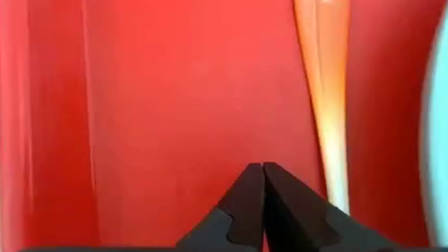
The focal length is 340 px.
Estimate the distance that separates the orange utensil handle at (x=326, y=96) and point (x=79, y=103). Give it in cm. A rough figure will do. Number only.
Answer:
9
Is distance camera to the orange utensil handle at (x=326, y=96) smaller than 30 centimetres? Answer yes or no.
Answer:
yes
From where this photo was taken, how far away is point (x=328, y=44) in cm? A rough figure will do. Number only.
Answer:
13
